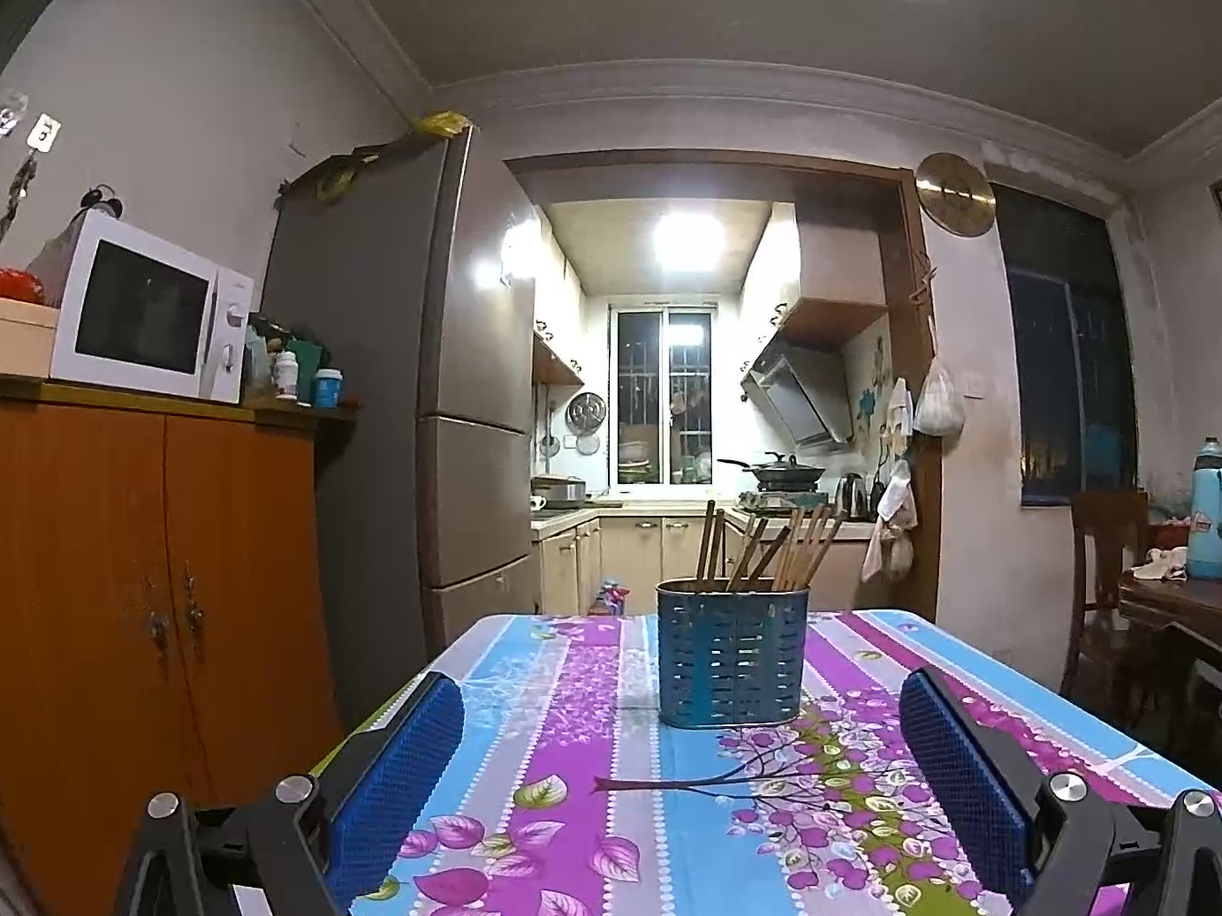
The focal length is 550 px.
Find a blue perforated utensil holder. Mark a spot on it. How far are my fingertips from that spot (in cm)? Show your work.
Where the fingertips would meet: pixel (678, 656), depth ≈ 13.1 cm
Blue perforated utensil holder: pixel (732, 659), depth ≈ 51.2 cm
Forward = object depth - fingertip depth = 51.2 - 13.1 = 38.1 cm
Right of the fingertips ≈ 5.2 cm
Down from the fingertips ≈ 10.5 cm
Distance = √(forward² + right² + down²) = √(38.1² + 5.2² + 10.5²) = 39.9 cm
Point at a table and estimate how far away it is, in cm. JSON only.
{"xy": [541, 840], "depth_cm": 32.6}
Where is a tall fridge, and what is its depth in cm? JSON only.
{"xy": [417, 407], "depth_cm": 99.8}
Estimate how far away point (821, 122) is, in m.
1.605
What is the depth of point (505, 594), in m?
1.337
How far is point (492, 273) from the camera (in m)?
1.183
